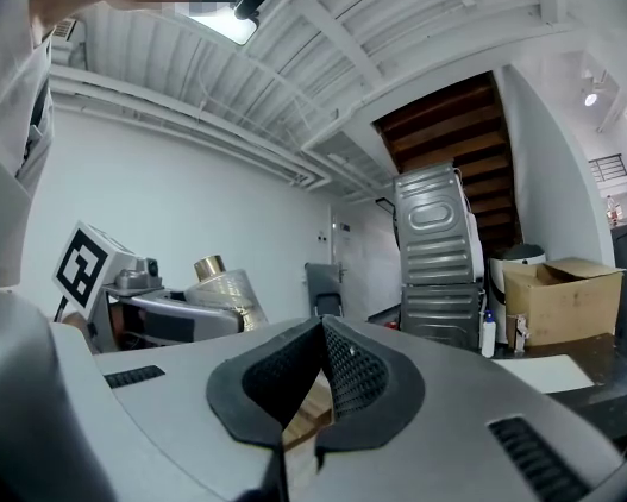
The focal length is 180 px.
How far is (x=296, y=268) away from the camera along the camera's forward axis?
91.05 inches

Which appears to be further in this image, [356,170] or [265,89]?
[356,170]

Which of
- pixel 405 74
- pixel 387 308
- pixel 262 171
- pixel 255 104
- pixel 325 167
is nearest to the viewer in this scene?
pixel 405 74

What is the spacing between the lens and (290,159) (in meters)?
1.912

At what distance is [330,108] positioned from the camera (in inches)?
58.90

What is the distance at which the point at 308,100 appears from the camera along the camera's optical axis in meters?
1.247

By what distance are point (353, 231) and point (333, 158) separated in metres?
1.635

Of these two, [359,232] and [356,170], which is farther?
[359,232]

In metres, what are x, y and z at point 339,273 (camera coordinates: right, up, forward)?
(0.419, -0.358, 2.868)

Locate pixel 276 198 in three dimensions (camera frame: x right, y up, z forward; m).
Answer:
(-0.480, 0.678, 2.218)

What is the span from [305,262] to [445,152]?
7.008ft

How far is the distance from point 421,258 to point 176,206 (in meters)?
2.078

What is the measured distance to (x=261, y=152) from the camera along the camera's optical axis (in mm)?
1781

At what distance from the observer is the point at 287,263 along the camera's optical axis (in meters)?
2.225

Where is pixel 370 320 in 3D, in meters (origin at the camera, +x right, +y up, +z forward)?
(1.103, -1.378, 3.351)

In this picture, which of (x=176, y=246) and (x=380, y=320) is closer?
(x=176, y=246)

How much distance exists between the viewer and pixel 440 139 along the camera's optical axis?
1358 mm

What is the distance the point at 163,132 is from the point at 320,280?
8.204 ft

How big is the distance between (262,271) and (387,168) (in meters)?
2.082

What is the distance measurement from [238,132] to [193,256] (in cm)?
124.4

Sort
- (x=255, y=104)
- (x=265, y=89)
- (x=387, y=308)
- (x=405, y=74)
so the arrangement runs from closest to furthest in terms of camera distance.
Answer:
(x=405, y=74) → (x=265, y=89) → (x=255, y=104) → (x=387, y=308)

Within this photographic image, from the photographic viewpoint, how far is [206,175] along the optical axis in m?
1.623

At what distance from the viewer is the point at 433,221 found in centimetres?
103.2
